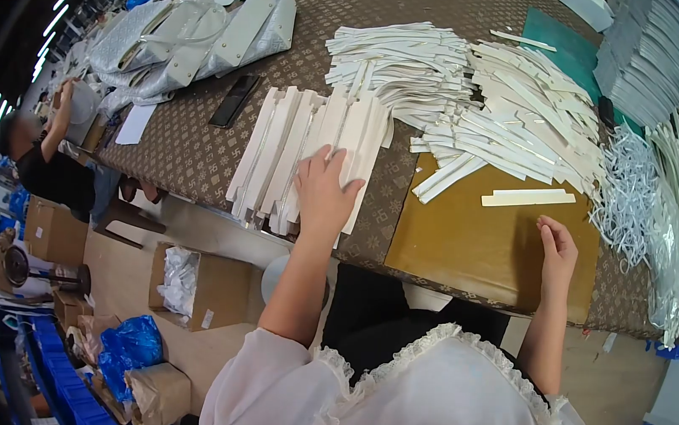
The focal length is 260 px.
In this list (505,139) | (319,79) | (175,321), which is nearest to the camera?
(505,139)

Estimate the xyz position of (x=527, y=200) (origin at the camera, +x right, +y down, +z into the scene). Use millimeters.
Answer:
(337, -27, 378)

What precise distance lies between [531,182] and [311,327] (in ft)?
1.555

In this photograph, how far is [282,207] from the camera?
1.394ft

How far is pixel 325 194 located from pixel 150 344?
1820 millimetres

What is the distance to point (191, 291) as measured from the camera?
945mm

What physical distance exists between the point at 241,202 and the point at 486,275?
439 millimetres

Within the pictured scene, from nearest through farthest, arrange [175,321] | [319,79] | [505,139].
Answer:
[505,139] → [319,79] → [175,321]

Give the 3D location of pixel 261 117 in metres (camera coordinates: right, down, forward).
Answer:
(-0.149, -0.181, 0.455)

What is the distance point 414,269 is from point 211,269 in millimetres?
850

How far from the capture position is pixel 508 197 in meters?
0.389

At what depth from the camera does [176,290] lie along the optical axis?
3.113 ft

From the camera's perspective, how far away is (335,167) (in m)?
0.367

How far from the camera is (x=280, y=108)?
1.437 ft

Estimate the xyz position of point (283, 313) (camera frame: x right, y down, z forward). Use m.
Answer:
(-0.081, 0.141, 0.341)

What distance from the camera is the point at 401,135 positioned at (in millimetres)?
468

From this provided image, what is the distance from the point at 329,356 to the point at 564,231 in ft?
1.243

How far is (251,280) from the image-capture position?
4.155ft

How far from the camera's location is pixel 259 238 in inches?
52.20

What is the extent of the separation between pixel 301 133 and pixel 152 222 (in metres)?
1.772

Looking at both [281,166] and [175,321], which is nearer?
[281,166]
